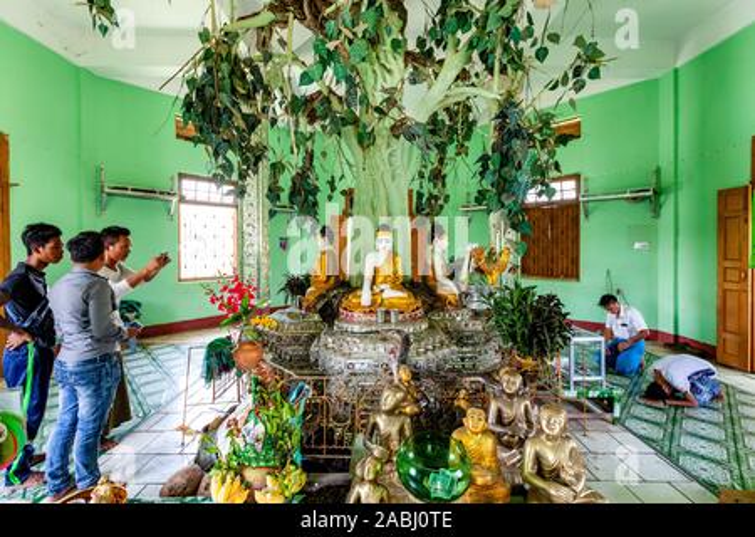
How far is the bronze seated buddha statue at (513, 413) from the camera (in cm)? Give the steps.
Edge pixels: (509, 366), (509, 449)
True size ≈ 35.2 cm
Size in pixels = 449 - 366 = 83 px
Focal length ≈ 420 px
Depth = focal length · true size / size in pixels = 420 · 35.2 / 83 = 178.1 cm
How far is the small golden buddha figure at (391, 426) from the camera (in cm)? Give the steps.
Edge pixels: (405, 390), (372, 452)
True size ≈ 27.0 cm
Size in pixels = √((405 - 372)² + (452 - 390)²) = 70 px
Depth = focal length · true size / size in pixels = 420 · 27.0 / 70 = 162.0 cm
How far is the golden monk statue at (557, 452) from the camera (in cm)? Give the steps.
Edge pixels: (548, 402), (591, 502)
True size ≈ 34.6 cm
Size in pixels = √((591 - 548)² + (502 - 402)²) = 109 px
Depth = focal length · true size / size in pixels = 420 · 34.6 / 109 = 133.3 cm
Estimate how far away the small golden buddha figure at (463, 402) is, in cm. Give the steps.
Edge pixels: (457, 394), (471, 407)
True size ≈ 8.3 cm
Size in pixels = √((471 - 457)² + (407 - 394)²) = 19 px
Depth = focal length · true size / size in pixels = 420 · 8.3 / 19 = 183.5 cm
